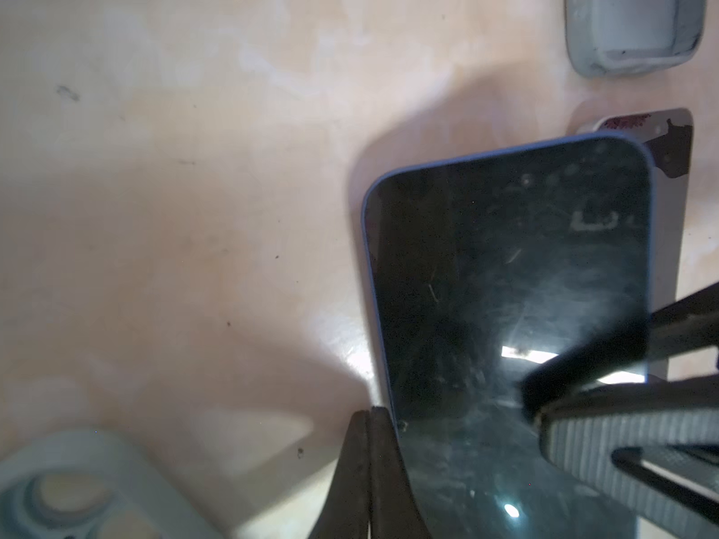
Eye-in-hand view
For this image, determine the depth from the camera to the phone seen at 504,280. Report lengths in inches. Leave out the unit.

3.4

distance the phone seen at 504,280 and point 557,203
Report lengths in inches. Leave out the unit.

0.9

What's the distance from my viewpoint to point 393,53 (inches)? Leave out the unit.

3.3

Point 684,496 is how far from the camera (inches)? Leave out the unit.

3.0

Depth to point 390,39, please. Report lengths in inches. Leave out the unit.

3.2

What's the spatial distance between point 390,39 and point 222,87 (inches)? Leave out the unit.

1.8

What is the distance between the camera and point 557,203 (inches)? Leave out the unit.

3.1

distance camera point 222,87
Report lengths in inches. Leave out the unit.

2.7

